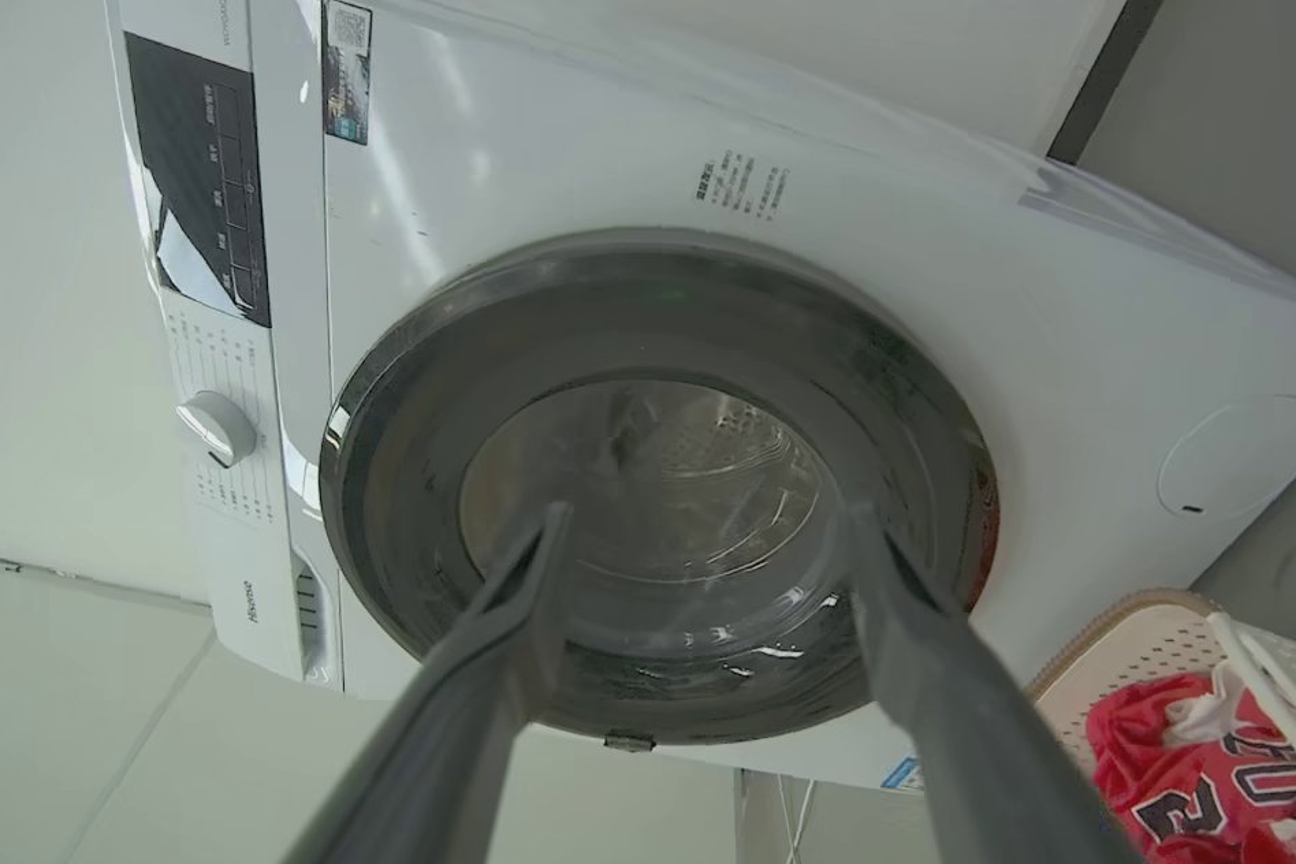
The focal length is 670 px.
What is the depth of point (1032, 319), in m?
0.42
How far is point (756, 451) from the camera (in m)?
0.56
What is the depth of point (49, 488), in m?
1.33
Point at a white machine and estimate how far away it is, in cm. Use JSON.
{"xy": [684, 295], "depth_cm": 37.1}
